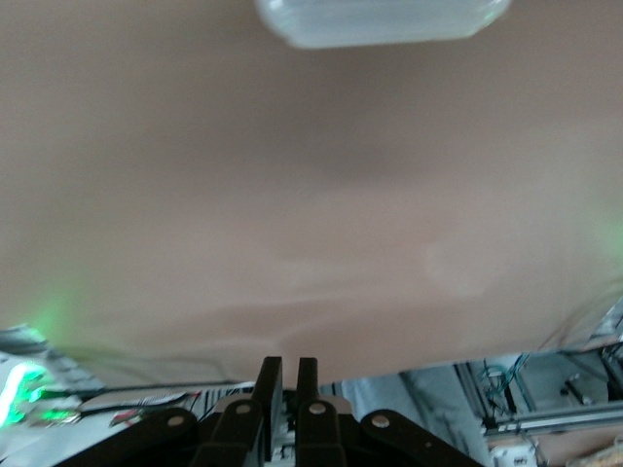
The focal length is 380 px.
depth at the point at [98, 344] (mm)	504
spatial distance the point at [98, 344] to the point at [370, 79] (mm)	479
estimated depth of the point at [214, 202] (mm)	351
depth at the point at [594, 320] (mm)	610
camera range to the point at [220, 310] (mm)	477
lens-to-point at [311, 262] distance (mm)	428
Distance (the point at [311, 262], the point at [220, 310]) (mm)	142
